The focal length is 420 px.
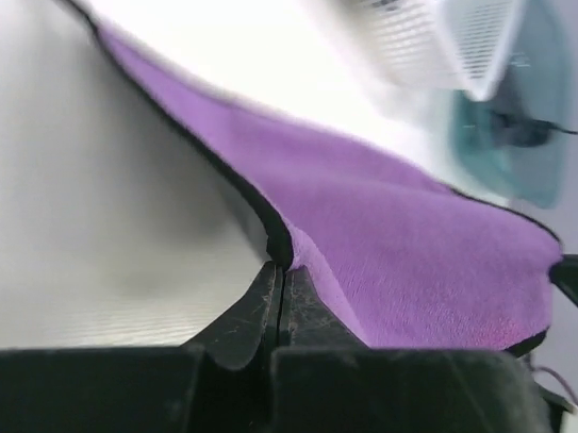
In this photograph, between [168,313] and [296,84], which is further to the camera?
[296,84]

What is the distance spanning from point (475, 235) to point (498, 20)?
44.6cm

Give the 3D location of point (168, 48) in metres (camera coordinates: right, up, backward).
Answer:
(-0.096, 0.134, -0.335)

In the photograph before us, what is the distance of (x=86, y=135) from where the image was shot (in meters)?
0.293

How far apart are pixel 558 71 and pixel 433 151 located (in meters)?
0.351

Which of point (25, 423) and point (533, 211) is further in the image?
point (533, 211)

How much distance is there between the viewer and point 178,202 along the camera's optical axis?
1.098 feet

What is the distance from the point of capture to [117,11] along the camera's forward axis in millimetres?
311

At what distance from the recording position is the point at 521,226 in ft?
0.811

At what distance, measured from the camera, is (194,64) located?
350mm

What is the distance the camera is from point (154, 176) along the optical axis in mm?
323

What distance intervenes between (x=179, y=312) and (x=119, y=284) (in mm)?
52

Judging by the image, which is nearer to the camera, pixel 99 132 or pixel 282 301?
pixel 282 301

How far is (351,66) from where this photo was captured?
0.483 meters

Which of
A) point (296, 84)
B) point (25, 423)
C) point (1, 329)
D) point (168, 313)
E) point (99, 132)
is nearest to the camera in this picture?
point (25, 423)

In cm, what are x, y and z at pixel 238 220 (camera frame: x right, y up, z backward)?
(-4.4, -0.4, -37.1)

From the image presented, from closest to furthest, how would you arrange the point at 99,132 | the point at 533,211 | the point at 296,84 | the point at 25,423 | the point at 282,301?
the point at 25,423 → the point at 282,301 → the point at 99,132 → the point at 296,84 → the point at 533,211

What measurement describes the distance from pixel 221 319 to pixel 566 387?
0.871 m

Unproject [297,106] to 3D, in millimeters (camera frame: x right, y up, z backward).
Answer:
(9, 111, -424)

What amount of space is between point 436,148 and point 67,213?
1.622ft

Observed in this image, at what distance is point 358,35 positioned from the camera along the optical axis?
0.492m

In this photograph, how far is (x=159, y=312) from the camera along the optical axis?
320 millimetres

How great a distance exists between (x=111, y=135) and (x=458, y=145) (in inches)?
19.69
